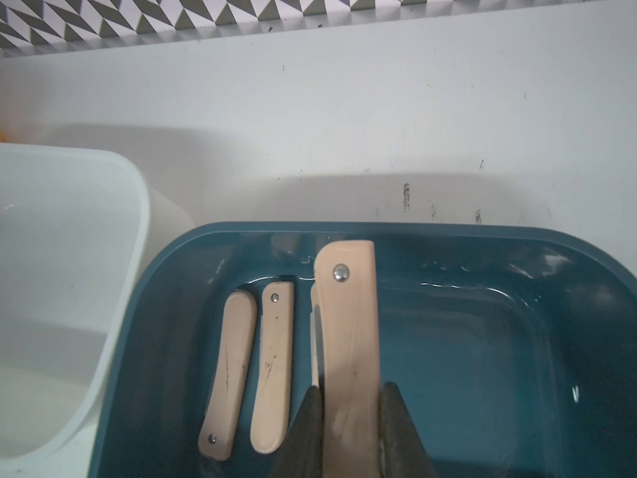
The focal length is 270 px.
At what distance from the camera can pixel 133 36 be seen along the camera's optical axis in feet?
1.03

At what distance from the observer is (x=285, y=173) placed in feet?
0.73

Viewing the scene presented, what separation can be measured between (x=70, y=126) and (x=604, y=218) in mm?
466

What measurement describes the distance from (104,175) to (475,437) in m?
0.28

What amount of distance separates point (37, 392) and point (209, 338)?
0.486ft

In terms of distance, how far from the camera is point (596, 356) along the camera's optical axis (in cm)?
12.9

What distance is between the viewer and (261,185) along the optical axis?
0.22 m

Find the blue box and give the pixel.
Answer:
[472,232]

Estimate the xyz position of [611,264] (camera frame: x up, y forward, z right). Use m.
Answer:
(-0.010, 0.112, 0.127)

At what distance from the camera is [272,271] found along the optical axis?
19.0 centimetres

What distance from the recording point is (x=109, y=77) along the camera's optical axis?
29.1 cm

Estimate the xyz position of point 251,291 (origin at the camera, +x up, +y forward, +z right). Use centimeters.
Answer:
(-3.5, 19.1, -4.7)

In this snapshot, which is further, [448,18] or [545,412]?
[448,18]

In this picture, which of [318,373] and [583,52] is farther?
[583,52]

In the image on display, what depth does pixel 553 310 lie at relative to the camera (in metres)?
0.15

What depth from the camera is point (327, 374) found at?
0.08 m

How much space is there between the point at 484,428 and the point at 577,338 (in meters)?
0.07

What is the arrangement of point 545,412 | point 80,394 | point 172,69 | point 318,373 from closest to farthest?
point 318,373 → point 545,412 → point 80,394 → point 172,69
